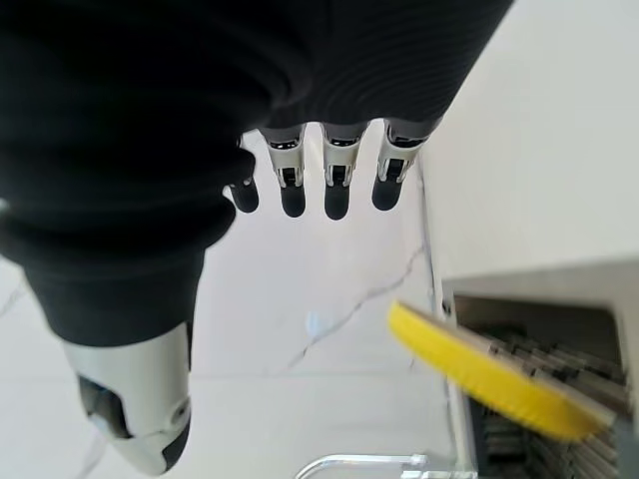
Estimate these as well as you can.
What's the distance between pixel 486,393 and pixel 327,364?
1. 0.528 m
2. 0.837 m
1. 0.528 m
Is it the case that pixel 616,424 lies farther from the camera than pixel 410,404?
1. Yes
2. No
2. No
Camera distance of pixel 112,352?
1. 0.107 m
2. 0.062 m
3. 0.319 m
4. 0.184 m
2. 0.062 m
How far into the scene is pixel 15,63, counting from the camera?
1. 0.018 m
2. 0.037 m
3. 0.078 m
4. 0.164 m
2. 0.037 m
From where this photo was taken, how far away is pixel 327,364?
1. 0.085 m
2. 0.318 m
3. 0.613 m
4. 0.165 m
3. 0.613 m
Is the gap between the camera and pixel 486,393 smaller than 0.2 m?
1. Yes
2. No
1. Yes
